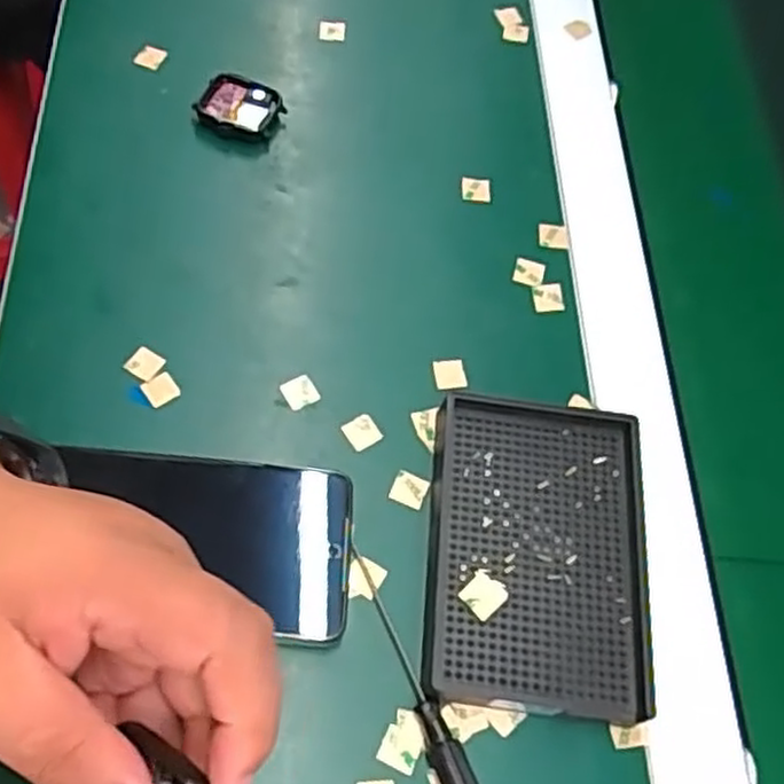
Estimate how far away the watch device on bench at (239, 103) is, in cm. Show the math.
Endpoints: (200, 96), (279, 123)
Real span ≈ 4.9 cm
Span in pixels = √((279 − 200)² + (123 − 96)²) = 83 px
Focal length ≈ 830 px
Depth = focal length × real span / span in pixels = 830 × 4.9 / 83 = 49.0 cm
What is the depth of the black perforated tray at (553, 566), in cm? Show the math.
Endpoints: (537, 403), (537, 714)
Real span ≈ 13.8 cm
Span in pixels = 714 − 403 = 311 px
Depth = focal length × real span / span in pixels = 830 × 13.8 / 311 = 36.8 cm
